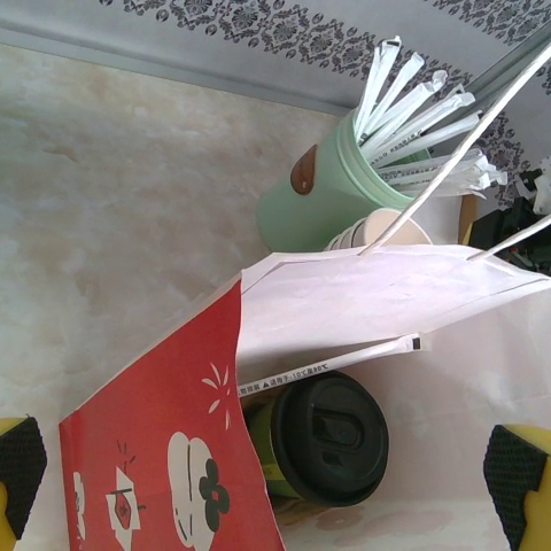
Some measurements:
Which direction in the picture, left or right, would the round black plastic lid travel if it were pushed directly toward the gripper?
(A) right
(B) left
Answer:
(B)
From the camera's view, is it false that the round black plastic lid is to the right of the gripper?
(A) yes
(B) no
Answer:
(B)
